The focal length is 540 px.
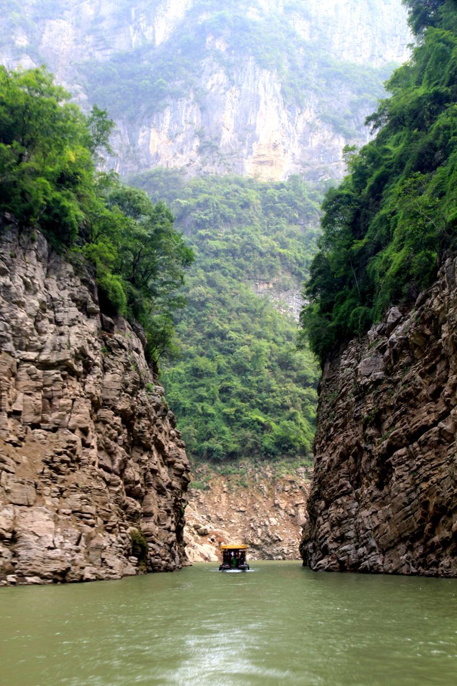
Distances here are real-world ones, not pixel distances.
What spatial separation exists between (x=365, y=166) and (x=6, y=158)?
21.7 meters

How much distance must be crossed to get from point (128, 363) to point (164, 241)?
11.0 meters

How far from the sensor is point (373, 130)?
37250 millimetres

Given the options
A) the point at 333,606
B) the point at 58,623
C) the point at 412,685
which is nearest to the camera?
the point at 412,685

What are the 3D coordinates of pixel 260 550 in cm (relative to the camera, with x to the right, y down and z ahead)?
(323, 2113, 5488)

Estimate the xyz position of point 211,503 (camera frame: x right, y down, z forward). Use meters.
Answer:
(-1.87, 17.82, 60.00)

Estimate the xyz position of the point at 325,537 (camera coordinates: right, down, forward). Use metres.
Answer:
(4.99, 10.03, 27.81)

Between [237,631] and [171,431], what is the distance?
26.5 m

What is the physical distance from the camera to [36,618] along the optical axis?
10.9 meters

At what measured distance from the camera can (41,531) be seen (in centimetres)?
1802

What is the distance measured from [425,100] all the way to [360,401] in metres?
16.5

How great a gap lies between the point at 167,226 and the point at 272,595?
25.4 m

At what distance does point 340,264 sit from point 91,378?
728 inches

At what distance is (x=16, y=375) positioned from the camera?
20531mm

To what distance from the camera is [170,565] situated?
95.9ft

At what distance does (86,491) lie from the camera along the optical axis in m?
20.8

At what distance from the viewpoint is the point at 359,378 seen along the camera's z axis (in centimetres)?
2659

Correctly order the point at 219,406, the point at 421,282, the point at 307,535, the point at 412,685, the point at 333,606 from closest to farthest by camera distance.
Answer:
the point at 412,685
the point at 333,606
the point at 421,282
the point at 307,535
the point at 219,406

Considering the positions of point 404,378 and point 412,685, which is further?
point 404,378

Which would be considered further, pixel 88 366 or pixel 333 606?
pixel 88 366

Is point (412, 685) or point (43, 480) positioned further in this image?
point (43, 480)

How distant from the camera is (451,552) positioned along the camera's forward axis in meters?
17.6

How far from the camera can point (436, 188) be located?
23609mm
